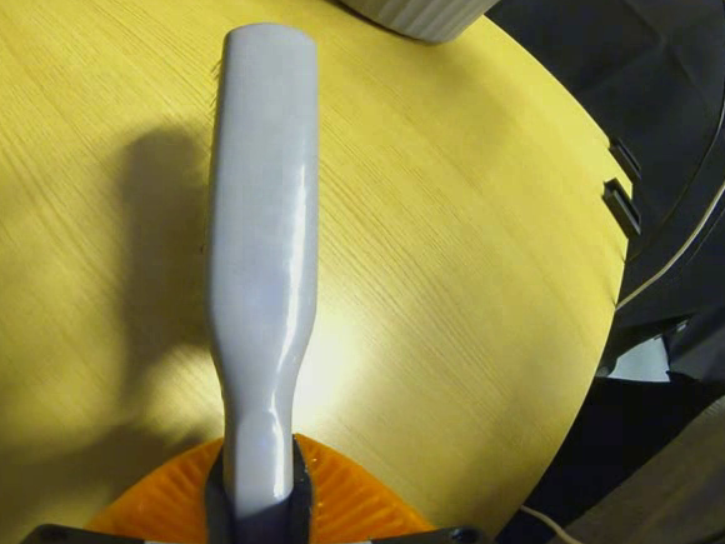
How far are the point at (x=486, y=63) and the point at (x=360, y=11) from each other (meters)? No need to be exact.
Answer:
I get 0.14 meters.
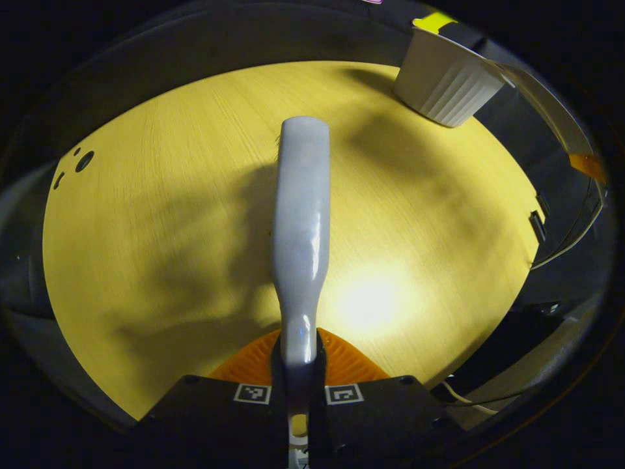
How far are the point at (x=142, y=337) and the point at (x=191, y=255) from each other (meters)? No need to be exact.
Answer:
I get 0.11 meters.
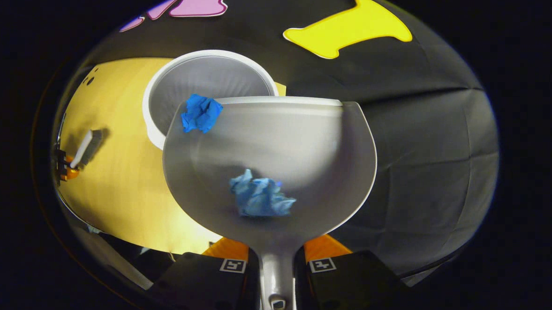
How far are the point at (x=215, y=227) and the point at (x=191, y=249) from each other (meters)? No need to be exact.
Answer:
I get 0.34 meters.
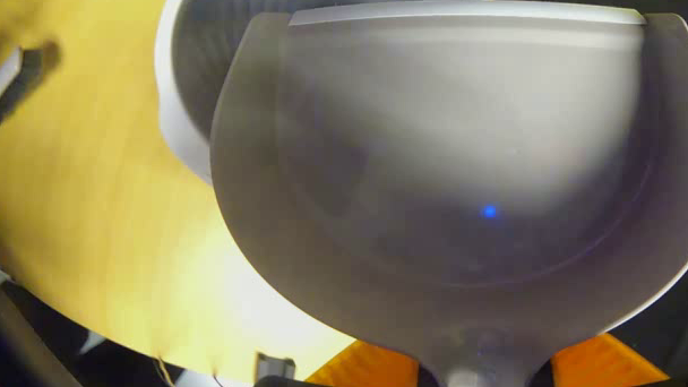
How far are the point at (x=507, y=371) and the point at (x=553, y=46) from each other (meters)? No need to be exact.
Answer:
I get 0.14 meters.
